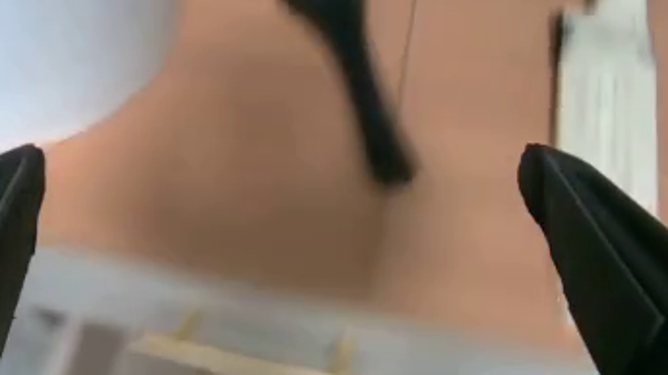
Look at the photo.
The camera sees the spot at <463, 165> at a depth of 0.281 meters.
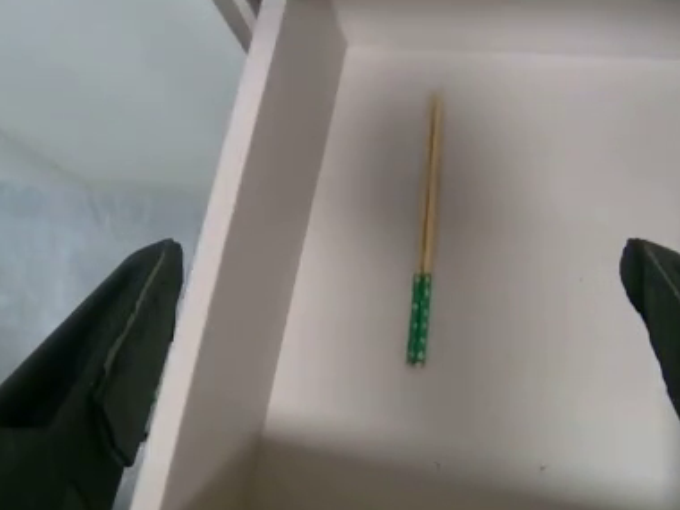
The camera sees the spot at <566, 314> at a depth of 0.429 meters.
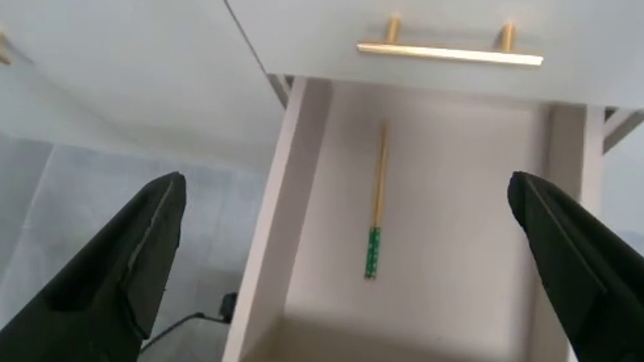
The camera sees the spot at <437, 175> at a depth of 0.594 meters.
